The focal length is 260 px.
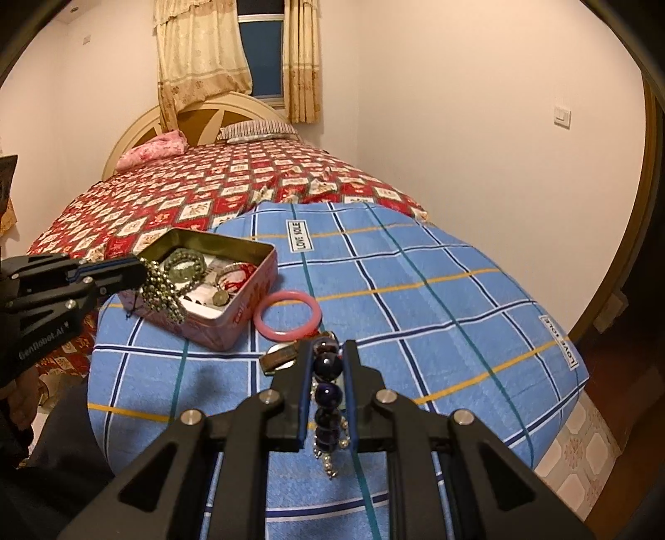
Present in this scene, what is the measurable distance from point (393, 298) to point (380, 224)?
192 millimetres

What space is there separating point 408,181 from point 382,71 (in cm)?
104.5

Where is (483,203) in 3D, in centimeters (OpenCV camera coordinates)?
(88.3, -44.3, 115.5)

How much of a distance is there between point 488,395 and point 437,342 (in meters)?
0.084

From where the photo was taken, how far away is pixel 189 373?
0.218 meters

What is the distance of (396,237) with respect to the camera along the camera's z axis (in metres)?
0.421

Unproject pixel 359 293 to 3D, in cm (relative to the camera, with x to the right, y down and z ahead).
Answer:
(4.5, 1.2, 32.1)

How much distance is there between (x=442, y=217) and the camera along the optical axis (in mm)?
1522

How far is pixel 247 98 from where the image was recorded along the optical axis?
173.5 cm

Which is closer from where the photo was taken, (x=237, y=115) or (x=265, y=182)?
(x=265, y=182)

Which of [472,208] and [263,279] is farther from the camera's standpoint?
[472,208]

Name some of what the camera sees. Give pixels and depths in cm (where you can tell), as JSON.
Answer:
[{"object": "pink bangle", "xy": [287, 318]}, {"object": "red patterned quilt", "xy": [208, 187], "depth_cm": 70.0}, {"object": "metallic bead chain", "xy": [160, 291]}, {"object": "watch", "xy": [281, 357], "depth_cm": 23.1}, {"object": "dark purple bead bracelet", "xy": [328, 366]}, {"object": "blue plaid cloth", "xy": [437, 291], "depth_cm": 31.7}]

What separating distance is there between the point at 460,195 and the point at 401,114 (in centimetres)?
83.5

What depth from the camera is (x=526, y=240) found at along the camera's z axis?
0.947 metres

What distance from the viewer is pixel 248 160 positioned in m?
1.079

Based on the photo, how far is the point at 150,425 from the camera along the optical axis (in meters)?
0.162

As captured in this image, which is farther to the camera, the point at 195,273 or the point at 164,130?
the point at 164,130

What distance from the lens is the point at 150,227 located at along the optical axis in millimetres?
499
